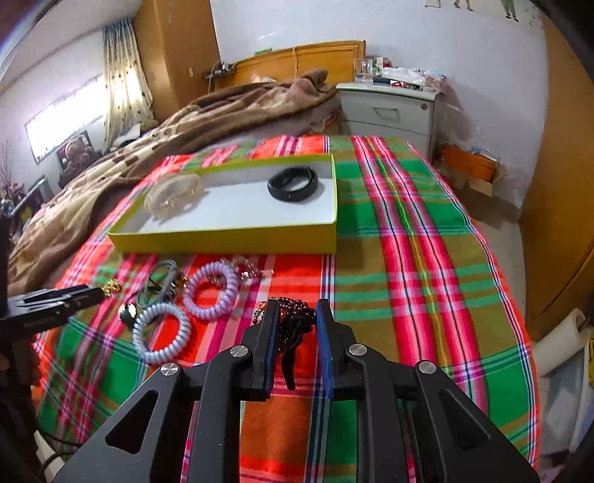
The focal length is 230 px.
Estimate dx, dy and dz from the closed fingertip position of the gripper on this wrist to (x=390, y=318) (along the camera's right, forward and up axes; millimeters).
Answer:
(66, 17, -12)

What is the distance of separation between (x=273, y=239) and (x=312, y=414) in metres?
0.13

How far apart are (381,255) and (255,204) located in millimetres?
153

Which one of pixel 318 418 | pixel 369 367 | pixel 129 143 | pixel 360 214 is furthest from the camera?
pixel 129 143

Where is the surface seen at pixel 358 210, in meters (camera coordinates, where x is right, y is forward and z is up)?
(0.067, 0.234, 0.041)

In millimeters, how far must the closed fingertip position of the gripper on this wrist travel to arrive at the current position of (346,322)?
42

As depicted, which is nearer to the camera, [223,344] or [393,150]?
[223,344]

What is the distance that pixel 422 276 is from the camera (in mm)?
165

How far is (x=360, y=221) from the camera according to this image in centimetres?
22.2

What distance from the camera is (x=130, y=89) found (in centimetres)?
150.2

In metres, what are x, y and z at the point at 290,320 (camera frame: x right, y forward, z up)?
(-0.003, 0.117, -0.038)

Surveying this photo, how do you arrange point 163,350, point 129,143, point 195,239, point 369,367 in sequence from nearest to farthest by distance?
point 369,367, point 163,350, point 195,239, point 129,143

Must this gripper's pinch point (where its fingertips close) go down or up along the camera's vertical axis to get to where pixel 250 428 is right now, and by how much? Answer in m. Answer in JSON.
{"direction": "down", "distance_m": 0.069}

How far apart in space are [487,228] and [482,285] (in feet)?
3.45

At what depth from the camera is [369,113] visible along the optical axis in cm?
75.8

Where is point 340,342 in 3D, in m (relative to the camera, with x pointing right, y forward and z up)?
(0.017, 0.079, -0.035)

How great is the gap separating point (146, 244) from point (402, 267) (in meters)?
0.26

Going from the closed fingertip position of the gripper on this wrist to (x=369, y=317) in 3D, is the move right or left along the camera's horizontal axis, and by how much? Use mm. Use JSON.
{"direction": "right", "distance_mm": 51}

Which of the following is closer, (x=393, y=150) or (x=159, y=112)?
(x=393, y=150)

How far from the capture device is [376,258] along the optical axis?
18.7 centimetres

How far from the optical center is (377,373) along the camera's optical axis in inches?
2.38

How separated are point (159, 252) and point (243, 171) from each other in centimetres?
15.8

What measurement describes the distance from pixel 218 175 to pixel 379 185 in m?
0.22

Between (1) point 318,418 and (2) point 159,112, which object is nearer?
(1) point 318,418

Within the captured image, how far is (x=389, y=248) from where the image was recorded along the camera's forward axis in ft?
0.63

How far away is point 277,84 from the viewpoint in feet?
3.33

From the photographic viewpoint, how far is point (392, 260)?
0.598 ft
